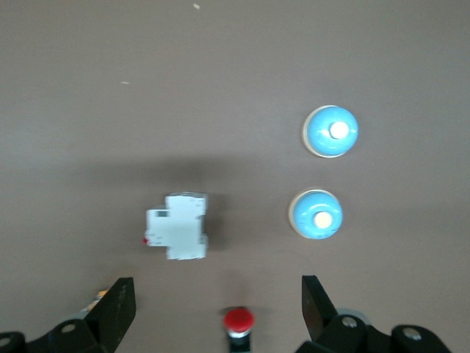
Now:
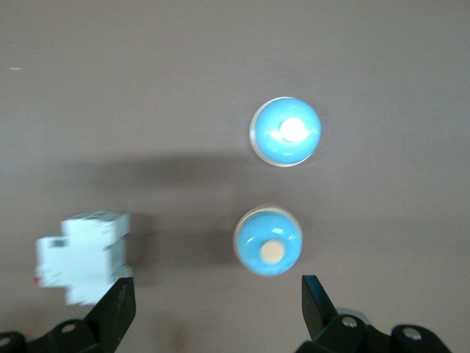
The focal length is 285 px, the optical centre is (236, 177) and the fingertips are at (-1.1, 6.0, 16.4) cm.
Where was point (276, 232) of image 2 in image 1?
[324, 206]
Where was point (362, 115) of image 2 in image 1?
[387, 119]
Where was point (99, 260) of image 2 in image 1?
[192, 227]
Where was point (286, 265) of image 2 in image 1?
[331, 231]
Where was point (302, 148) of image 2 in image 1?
[344, 144]
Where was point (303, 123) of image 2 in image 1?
[347, 125]
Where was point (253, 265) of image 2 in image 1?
[305, 231]
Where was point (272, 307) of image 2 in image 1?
[317, 265]
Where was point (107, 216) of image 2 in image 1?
[195, 195]
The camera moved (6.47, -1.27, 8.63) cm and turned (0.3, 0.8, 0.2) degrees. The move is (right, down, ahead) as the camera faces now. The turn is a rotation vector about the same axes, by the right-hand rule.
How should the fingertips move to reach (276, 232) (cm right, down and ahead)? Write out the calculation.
Match in image 1: (324, 206)
Lens distortion: small
Without the rotation = (324, 206) rotated by (-0.3, -0.8, -0.2) degrees = (320, 207)
Parallax in x = 320 - 276 = 44 px
Pixels from centre = 320 - 236 = 84 px
Depth = (focal length * move right - pixels from centre * move ahead) / parallax = (285 * 6.47 - 84 * 8.63) / 44 = (1843.95 - 724.92) / 44 = 1119.03 / 44 = 25.4 cm
Right of the camera = (x - centre x) * depth / focal length = (276 - 236) * 25.4 / 285 = 3.6 cm
Down from the camera = (y - centre y) * depth / focal length = (232 - 177) * 25.4 / 285 = 4.9 cm
From the fingertips = (right, down, depth) - fingertips = (3.6, 4.9, 25.4) - (-1.1, 6.0, 16.4) = (4.7, -1.1, 9.0) cm
Between the fingers? no
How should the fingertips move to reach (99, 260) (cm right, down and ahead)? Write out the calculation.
Match in image 1: (192, 227)
Lens distortion: small
Without the rotation = (192, 227) rotated by (-0.3, -0.8, -0.2) degrees = (188, 229)
Parallax in x = 188 - 99 = 89 px
Pixels from centre = 188 - 236 = -48 px
Depth = (focal length * move right - pixels from centre * move ahead) / parallax = (285 * 6.47 - (-48) * 8.63) / 89 = (1843.95 - (-414.24)) / 89 = 2258.19 / 89 = 25.4 cm
Right of the camera = (x - centre x) * depth / focal length = (99 - 236) * 25.4 / 285 = -12.2 cm
Down from the camera = (y - centre y) * depth / focal length = (260 - 177) * 25.4 / 285 = 7.4 cm
From the fingertips = (right, down, depth) - fingertips = (-12.2, 7.4, 25.4) - (-1.1, 6.0, 16.4) = (-11.1, 1.4, 9.0) cm
Between the fingers? no
